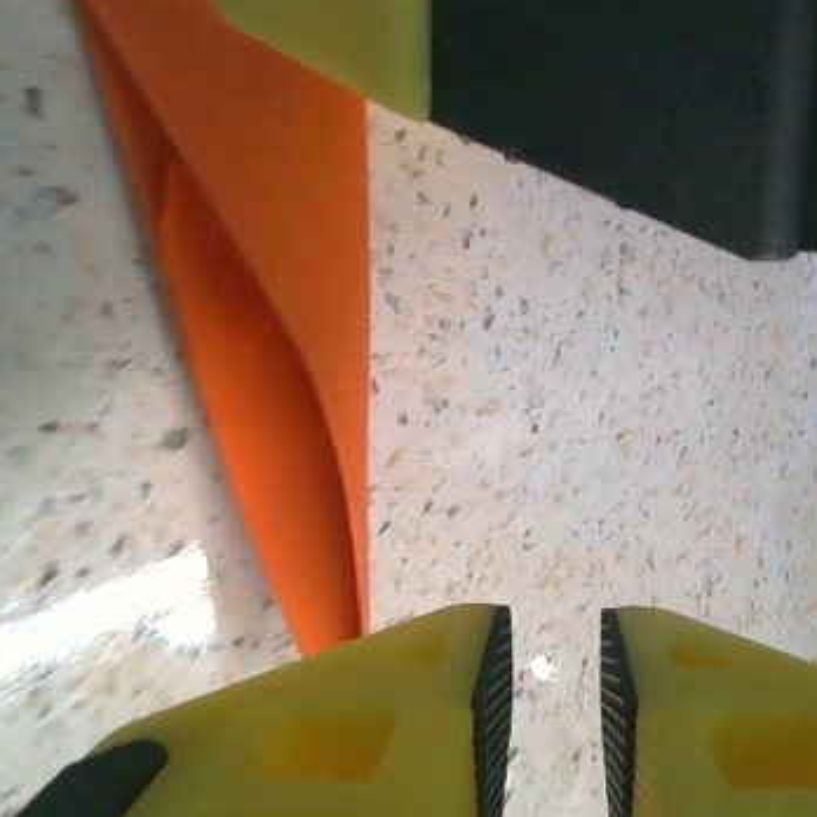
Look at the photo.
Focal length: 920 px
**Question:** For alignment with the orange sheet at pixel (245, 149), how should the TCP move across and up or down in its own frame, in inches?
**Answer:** Go 1.7 in left and 1.4 in up.

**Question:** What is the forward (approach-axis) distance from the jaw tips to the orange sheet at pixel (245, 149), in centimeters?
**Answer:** 5.6 cm.

